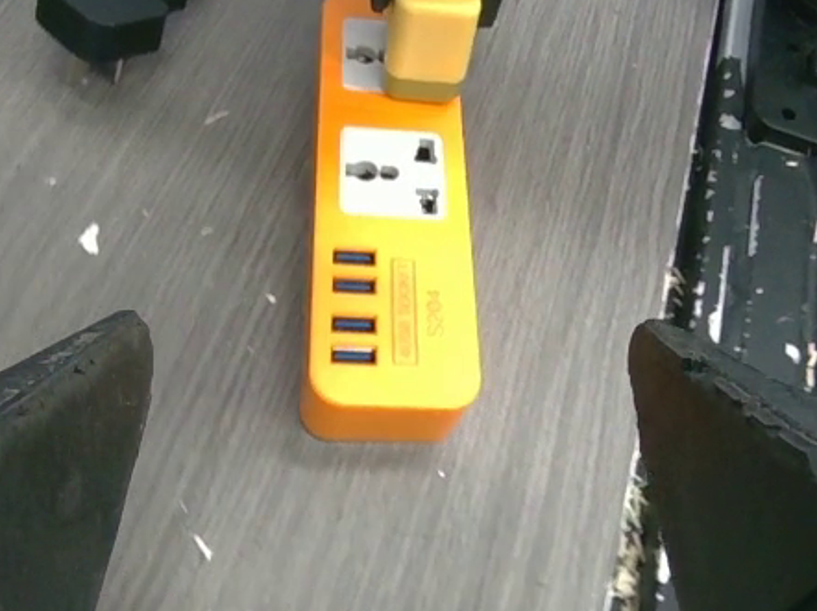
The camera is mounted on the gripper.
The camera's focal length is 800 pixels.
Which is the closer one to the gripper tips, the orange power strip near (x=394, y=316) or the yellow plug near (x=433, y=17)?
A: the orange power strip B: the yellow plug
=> A: the orange power strip
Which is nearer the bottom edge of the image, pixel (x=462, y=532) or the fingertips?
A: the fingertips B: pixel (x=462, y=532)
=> B: pixel (x=462, y=532)
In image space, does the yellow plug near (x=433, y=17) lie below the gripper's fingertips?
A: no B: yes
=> A: no
